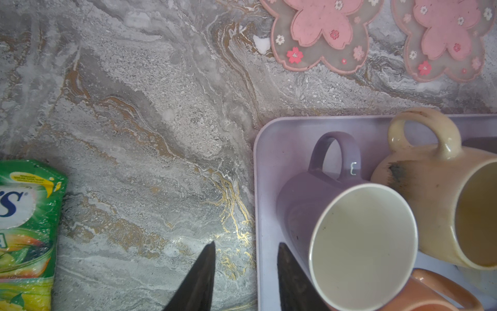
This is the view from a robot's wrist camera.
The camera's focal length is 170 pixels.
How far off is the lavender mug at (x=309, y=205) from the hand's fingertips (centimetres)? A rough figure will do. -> 7 centimetres
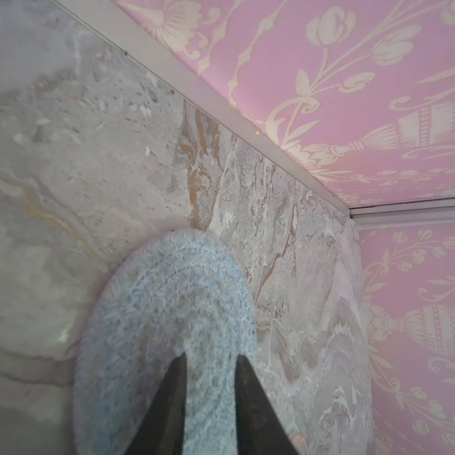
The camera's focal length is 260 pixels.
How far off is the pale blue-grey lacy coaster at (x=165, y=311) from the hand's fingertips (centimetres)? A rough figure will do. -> 3 centimetres
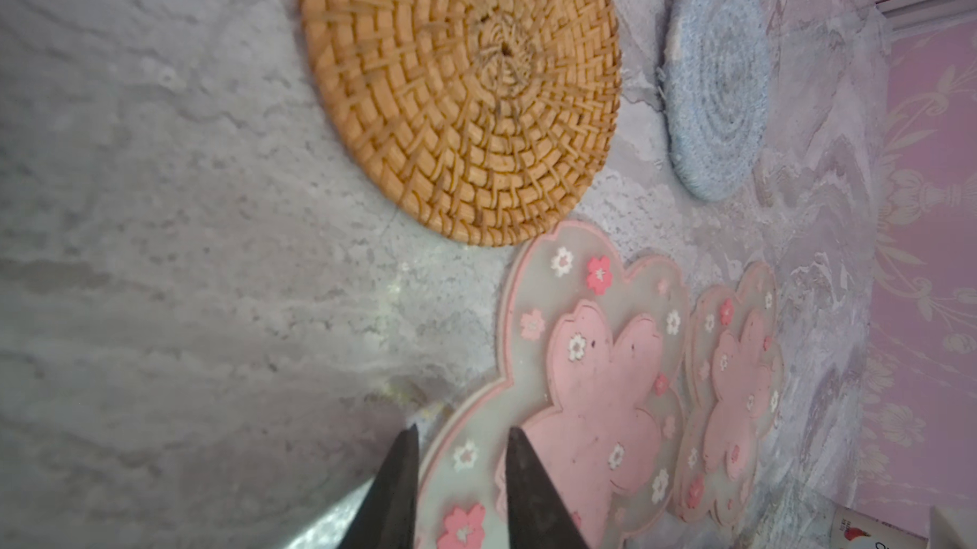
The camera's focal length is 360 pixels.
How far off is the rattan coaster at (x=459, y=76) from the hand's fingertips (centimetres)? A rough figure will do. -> 9 centimetres
